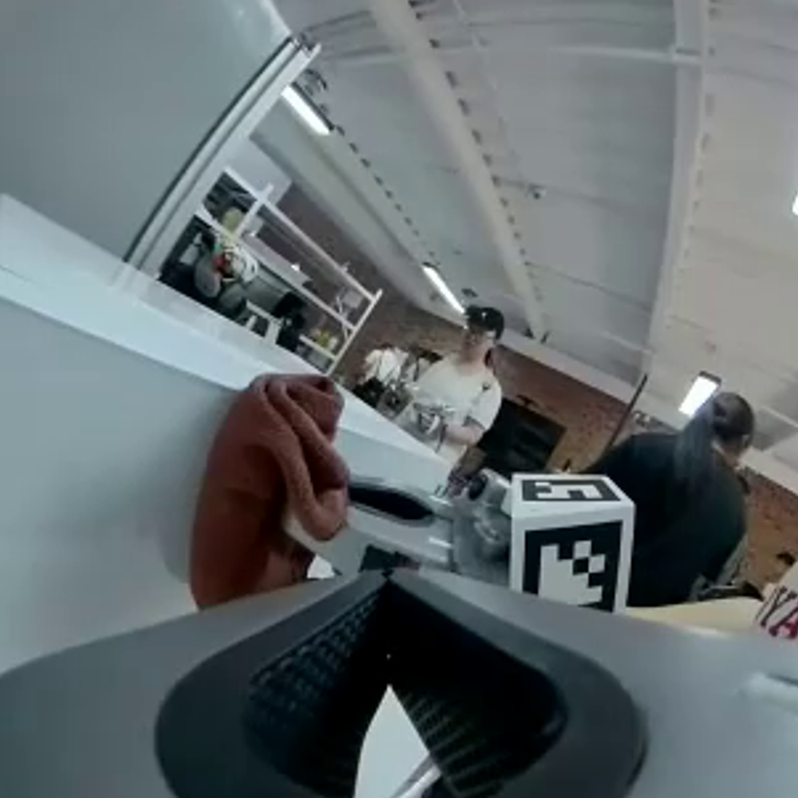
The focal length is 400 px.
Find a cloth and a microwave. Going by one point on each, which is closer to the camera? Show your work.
Cloth: at (258, 497), depth ≈ 19.8 cm
Microwave: at (46, 486), depth ≈ 13.4 cm
Compare the depths: 13.4 < 19.8
Closer to the camera: microwave
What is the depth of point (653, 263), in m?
2.611
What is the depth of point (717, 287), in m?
2.315
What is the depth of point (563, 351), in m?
4.143
